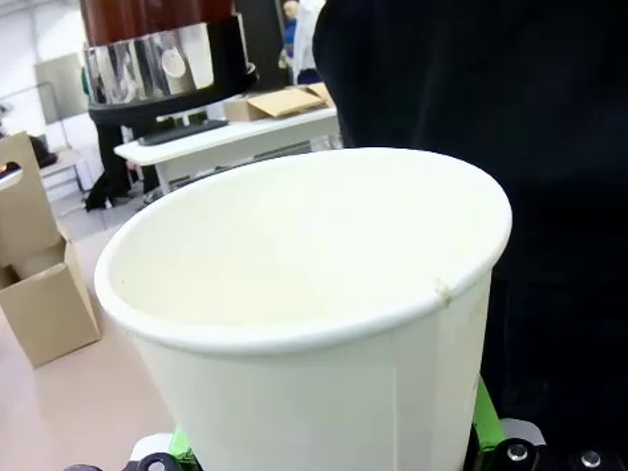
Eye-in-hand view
Depth to the spot at <361, 455>, please. Use m. 0.08 metres.
Of the spot at <16, 297> and the spot at <272, 4>, which lies nearer to the camera? The spot at <16, 297>.
checking depth order, the spot at <266, 60> or the spot at <37, 59> nearer the camera? The spot at <37, 59>.
